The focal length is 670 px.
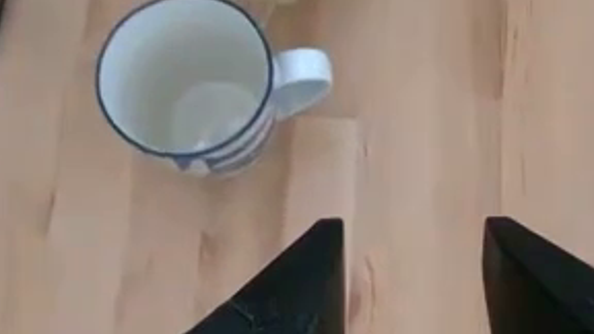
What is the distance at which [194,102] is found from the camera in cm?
42.5

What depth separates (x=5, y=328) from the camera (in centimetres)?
40.7

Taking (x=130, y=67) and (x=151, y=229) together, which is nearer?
(x=130, y=67)

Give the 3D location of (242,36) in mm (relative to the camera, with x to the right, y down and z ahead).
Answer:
(-28, -69, 351)

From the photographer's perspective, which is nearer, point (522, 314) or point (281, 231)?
point (522, 314)

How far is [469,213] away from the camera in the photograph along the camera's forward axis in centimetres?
41.0

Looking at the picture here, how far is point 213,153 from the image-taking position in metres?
0.323

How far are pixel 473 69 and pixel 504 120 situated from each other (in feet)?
0.131

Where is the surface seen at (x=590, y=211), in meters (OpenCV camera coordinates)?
(0.186, 0.028, 0.407)

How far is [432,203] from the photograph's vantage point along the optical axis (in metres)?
0.412

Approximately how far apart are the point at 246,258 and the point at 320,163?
74 millimetres

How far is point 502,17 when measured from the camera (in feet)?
1.435

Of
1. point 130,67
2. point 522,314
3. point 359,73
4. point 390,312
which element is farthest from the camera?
point 359,73

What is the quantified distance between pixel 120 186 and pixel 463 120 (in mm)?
219

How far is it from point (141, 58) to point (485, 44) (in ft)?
0.733

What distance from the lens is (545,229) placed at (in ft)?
1.331

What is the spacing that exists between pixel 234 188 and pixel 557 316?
0.352 metres

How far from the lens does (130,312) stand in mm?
406

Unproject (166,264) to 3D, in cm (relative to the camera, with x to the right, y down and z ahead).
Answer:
(-7.7, 5.8, 41.1)

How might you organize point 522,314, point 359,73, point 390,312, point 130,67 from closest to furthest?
point 522,314, point 130,67, point 390,312, point 359,73

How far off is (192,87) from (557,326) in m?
0.362

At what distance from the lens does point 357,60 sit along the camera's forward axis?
0.435 metres
